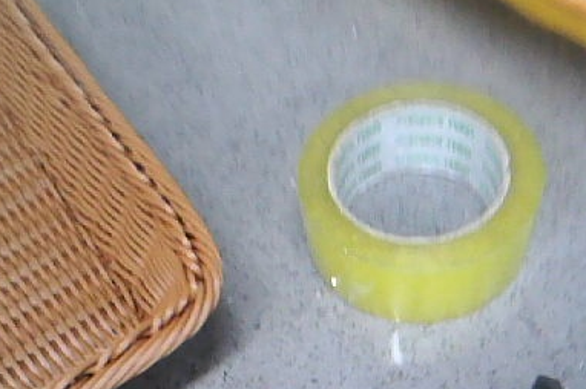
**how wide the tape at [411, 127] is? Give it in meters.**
From the image, the width of the tape at [411, 127] is estimated at 0.106 meters.

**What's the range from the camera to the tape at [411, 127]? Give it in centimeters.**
The tape at [411, 127] sits 37.0 centimeters from the camera.

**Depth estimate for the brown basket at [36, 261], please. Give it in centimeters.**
In this image, the depth of the brown basket at [36, 261] is roughly 36.7 centimeters.

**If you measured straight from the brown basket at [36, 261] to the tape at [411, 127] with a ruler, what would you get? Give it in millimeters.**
Between the brown basket at [36, 261] and the tape at [411, 127], the distance is 194 millimeters.

